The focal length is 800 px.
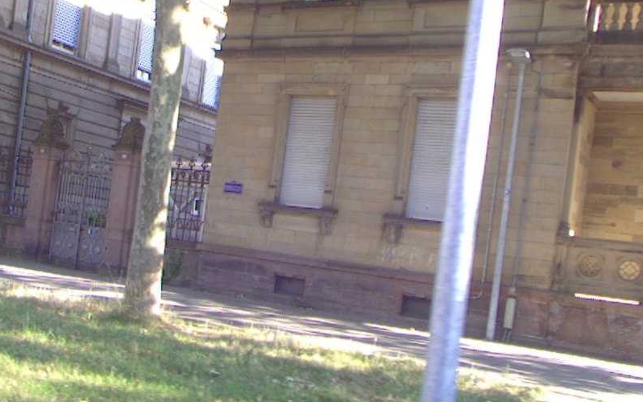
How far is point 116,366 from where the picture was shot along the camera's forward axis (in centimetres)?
698

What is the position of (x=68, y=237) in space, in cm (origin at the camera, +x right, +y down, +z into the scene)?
(-591, 81, 1806)

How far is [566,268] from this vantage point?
13050mm

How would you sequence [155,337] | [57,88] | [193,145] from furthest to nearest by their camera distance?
[193,145] → [57,88] → [155,337]

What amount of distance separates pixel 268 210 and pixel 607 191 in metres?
6.11

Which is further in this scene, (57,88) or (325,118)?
(57,88)

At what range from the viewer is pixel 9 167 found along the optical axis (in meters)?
19.2

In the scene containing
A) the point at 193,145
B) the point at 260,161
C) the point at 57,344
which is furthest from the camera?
the point at 193,145

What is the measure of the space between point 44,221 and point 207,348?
434 inches

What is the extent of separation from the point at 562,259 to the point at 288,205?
5120 millimetres

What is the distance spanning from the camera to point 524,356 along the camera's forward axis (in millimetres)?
11467

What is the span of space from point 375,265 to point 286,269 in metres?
1.82

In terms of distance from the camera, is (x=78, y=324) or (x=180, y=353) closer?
(x=180, y=353)

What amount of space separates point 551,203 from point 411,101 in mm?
3001

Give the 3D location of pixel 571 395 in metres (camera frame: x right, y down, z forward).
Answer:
(2.64, 2.00, 8.64)

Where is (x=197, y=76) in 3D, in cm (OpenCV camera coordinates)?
(-437, -417, 2782)

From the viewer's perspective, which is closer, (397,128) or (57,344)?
(57,344)

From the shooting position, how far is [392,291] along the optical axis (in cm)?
1416

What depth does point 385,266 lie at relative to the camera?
14278 mm

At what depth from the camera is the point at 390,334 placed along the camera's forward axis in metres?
12.1

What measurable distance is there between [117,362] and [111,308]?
2.88 m

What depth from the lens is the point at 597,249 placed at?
42.3ft

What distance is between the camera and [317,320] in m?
13.1
